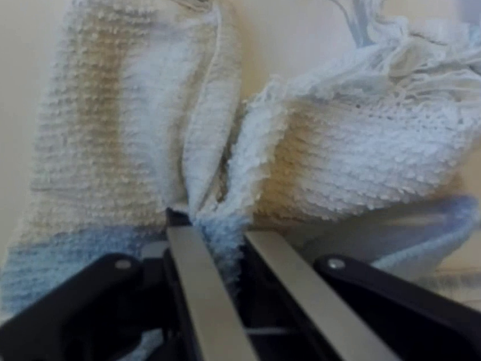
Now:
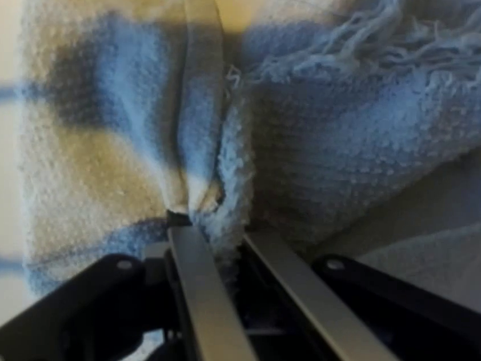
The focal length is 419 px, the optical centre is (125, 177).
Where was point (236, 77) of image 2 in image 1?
moved
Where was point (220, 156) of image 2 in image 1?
moved
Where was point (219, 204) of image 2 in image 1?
moved
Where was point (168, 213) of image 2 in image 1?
moved
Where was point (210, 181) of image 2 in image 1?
moved
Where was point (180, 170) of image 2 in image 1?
moved
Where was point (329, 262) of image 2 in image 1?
on the gripper
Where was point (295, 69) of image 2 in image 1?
moved
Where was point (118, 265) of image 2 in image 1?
on the gripper
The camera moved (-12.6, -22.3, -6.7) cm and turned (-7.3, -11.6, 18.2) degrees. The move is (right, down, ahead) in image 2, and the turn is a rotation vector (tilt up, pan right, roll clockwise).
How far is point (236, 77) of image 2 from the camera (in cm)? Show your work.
Match in image 1: it moved, so can't triangulate
Depth ≈ 13.7 cm
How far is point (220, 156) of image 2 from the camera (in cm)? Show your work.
Match in image 1: it moved, so can't triangulate
Depth ≈ 13.4 cm
